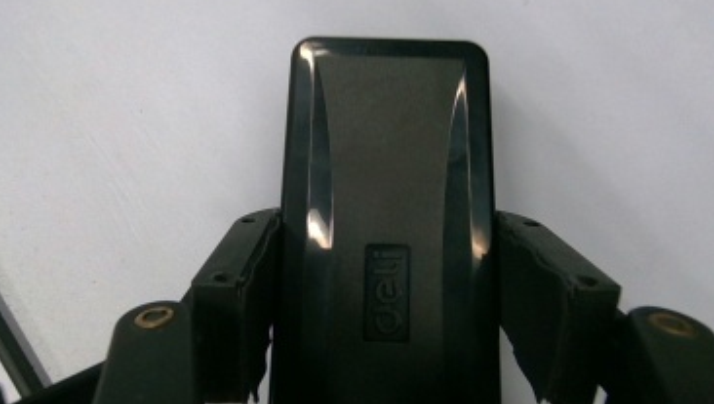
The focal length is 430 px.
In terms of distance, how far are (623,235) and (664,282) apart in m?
0.017

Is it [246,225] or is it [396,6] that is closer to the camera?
[246,225]

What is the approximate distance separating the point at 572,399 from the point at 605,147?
0.095 metres

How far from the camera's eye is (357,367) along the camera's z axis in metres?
0.077

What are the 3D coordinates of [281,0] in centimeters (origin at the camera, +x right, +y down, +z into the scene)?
(-2.6, -6.9, 14.5)

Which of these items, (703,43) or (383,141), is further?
(703,43)

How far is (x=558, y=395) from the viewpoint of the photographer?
69 mm

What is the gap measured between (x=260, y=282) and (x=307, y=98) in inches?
1.58

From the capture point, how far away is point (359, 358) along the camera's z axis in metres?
0.077

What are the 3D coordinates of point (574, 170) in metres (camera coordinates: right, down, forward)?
(0.068, -0.010, 0.135)

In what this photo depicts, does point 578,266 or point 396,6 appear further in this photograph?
point 396,6

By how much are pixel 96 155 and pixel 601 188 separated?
0.522 ft

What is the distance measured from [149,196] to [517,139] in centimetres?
11.7

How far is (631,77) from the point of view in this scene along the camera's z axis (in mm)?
143

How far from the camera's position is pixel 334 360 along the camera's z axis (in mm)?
77

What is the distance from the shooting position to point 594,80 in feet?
0.466

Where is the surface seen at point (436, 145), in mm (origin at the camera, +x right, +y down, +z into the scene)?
(16, -12, 88)

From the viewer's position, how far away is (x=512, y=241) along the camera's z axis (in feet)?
0.267

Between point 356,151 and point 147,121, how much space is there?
0.084 meters

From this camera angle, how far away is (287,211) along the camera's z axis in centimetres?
8.6

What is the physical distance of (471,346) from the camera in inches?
3.10
